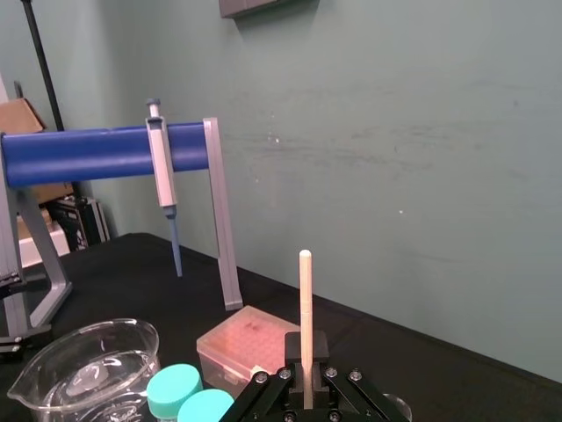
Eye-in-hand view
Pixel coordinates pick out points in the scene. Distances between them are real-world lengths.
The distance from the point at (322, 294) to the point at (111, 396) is 72.1 cm.
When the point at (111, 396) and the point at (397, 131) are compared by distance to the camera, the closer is the point at (111, 396).
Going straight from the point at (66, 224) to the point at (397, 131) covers 159.3 cm.
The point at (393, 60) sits 63.0 cm from the camera.
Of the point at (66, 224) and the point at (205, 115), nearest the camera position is the point at (205, 115).
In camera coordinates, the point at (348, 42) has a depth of 67.5 cm.
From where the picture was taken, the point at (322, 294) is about 91.7 cm away.
